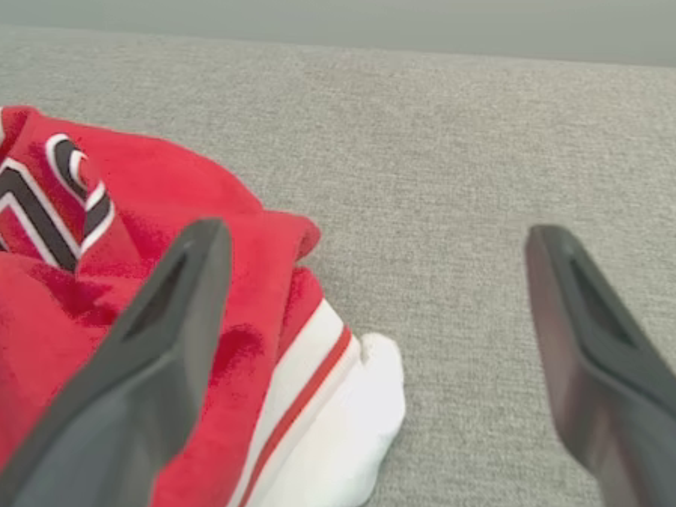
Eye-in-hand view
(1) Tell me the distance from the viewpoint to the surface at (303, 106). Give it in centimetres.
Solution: 35.0
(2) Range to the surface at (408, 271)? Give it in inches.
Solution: 10.2
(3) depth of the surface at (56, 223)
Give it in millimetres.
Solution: 189
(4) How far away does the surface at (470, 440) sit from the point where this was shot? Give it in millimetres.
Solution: 208
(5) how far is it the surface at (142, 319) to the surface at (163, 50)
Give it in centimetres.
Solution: 34.7
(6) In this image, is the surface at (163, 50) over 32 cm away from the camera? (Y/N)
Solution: Y
